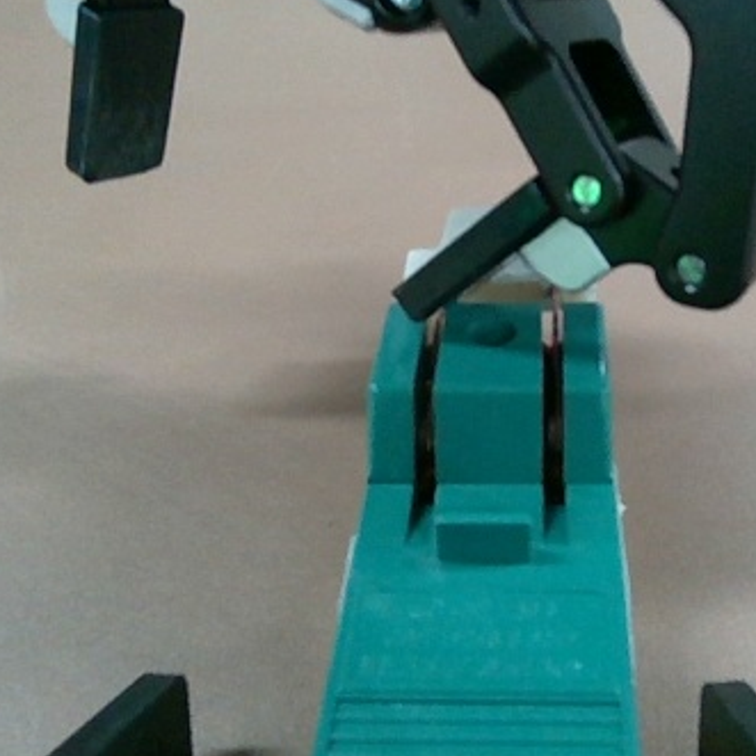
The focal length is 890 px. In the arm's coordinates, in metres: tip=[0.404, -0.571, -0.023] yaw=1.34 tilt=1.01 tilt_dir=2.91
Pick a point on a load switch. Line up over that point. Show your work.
Load switch: at (478, 695)
Spot straight below the gripper: (451, 719)
Gap right in the image ≈ 0.008 m
Gap up in the image ≈ -0.024 m, after correcting for the viewing angle (in raw pixels, the point is above the landing spot)
Image right, in the arm's axes = (cos(yaw), sin(yaw)) = (cos(1.34), sin(1.34)) = (0.229, 0.973)
Image up, in the arm's axes = (-sin(yaw), cos(yaw)) = (-0.973, 0.229)
Move = gap right × image right + gap up × image up = 0.008 × (0.229, 0.973) + (-0.024) × (-0.973, 0.229) = (0.025, 0.002) m
Target = tip + move = (0.404, -0.571) + (0.025, 0.002) = (0.429, -0.569) m
Distance to move = √(0.025² + 0.002²) = 0.025 m
Already lined up (within 0.02 m)? 0.025 ≥ 0.02, so no
